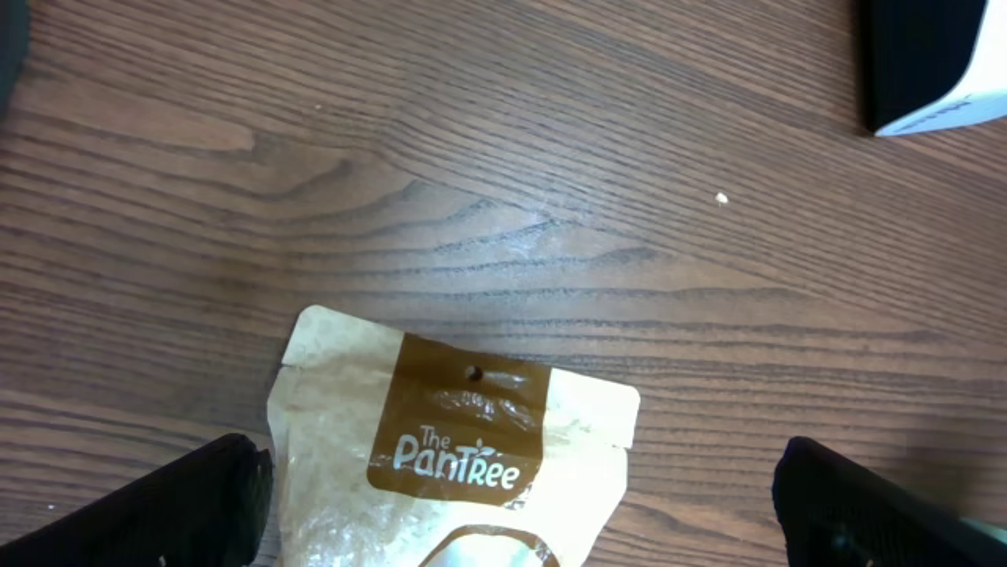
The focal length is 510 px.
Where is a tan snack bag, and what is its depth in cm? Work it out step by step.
Pixel: (452, 448)
Edges: (271, 428), (609, 516)
Size in pixels = sqrt((609 - 271)**2 + (516 - 428)**2) = 349 px
True size ~ 14.8 cm
Depth = focal length * true size / size in pixels = 510 * 14.8 / 349 = 21.6 cm
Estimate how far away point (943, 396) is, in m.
0.29
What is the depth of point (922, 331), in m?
0.29
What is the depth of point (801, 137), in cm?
26.6
